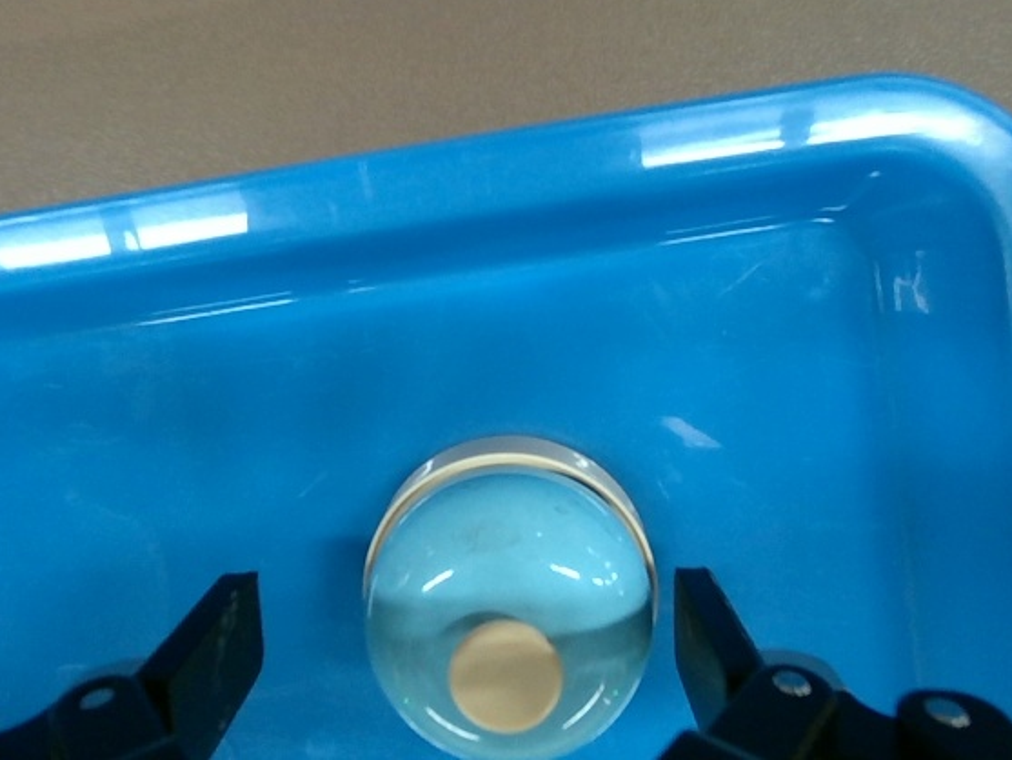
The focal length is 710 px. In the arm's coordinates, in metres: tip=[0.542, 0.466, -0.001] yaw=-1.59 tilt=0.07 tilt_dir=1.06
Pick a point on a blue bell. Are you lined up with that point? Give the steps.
Blue bell: pixel (513, 586)
Going straight down, the gripper lands at: (466, 582)
Gap right in the picture ≈ 0.013 m
Gap up in the picture ≈ 0.014 m
Picture right, in the arm's axes = (cos(yaw), sin(yaw)) = (cos(-1.59), sin(-1.59)) = (-0.019, -1.000)
Picture up, in the arm's axes = (-sin(yaw), cos(yaw)) = (1.000, -0.019)
Move = gap right * picture right + gap up * picture up = 0.013 * (-0.019, -1.000) + 0.014 * (1.000, -0.019) = (0.014, -0.013) m
Target = tip + move = (0.542, 0.466) + (0.014, -0.013) = (0.556, 0.453) m
Length of the move = sqrt(0.014^2 + (-0.013)^2) = 0.019 m
Lined up (within 0.02 m)? 0.019 < 0.02, so yes
